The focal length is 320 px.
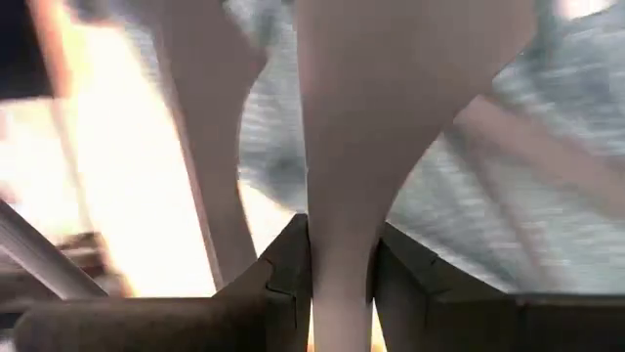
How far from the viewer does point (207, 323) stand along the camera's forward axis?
0.113 feet

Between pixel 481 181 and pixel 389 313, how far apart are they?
0.12 metres

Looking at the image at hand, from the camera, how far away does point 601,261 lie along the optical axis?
161mm

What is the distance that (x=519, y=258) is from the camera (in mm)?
174

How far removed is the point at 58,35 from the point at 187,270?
234 mm

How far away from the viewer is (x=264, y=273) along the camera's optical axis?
0.214 ft

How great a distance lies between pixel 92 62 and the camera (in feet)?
0.86

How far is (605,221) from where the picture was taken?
0.507 feet

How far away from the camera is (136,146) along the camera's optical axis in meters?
0.27

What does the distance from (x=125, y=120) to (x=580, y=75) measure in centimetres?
30.8

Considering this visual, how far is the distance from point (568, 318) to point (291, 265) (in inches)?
1.87

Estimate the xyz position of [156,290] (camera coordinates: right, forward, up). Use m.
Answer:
(-0.162, 0.329, -0.119)

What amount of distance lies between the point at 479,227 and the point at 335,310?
124 millimetres

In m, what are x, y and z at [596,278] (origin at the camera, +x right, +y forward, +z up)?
(0.149, 0.164, -0.053)

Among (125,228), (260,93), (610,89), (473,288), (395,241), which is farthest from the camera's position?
(125,228)

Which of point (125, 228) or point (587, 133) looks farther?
point (125, 228)

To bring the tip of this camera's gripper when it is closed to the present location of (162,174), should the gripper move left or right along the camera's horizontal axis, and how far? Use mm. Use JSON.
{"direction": "left", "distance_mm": 139}

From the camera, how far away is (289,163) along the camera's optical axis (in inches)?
8.67

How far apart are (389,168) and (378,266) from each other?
0.03 meters

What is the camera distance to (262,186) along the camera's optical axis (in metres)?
0.23

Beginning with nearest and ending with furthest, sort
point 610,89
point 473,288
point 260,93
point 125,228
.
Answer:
point 473,288
point 610,89
point 260,93
point 125,228

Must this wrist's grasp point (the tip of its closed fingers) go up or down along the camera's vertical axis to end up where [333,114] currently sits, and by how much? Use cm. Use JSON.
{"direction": "up", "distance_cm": 3.2}

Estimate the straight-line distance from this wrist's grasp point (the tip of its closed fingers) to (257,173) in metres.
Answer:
0.14

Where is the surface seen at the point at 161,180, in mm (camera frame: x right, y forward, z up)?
(-130, 274, -3)

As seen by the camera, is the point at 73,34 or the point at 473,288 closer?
the point at 473,288

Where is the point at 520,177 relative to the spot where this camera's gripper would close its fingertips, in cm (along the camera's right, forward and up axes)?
(9.8, 5.3, 1.8)
